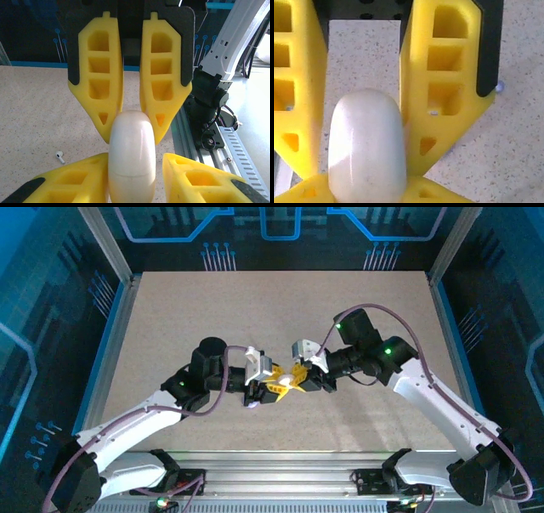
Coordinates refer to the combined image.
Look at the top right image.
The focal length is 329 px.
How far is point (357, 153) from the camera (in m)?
0.08
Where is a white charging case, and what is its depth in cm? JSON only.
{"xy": [366, 133], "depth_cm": 8.1}
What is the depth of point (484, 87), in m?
0.10
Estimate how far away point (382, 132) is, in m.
0.08
